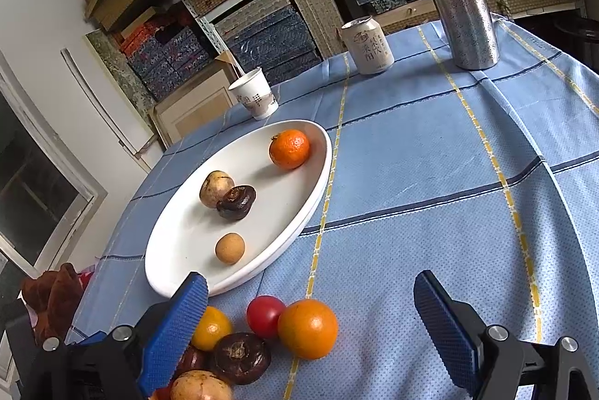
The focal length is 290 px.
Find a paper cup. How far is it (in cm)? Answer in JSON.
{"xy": [252, 91], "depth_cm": 48.2}
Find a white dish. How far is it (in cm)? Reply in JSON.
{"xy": [188, 229], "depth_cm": 35.0}
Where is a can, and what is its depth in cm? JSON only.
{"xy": [362, 34], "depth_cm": 37.7}
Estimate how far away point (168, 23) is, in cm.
133.3
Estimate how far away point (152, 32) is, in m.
1.270
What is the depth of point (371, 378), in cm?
13.8
